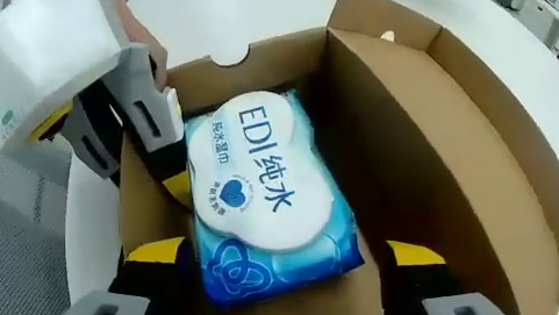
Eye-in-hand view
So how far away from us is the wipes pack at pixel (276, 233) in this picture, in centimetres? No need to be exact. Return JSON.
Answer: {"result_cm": 11}
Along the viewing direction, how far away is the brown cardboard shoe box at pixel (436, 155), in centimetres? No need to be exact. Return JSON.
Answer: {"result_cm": 10}
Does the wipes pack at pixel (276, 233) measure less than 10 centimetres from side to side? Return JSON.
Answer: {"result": true}
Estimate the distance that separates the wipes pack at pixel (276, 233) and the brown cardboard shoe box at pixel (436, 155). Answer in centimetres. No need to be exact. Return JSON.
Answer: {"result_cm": 9}
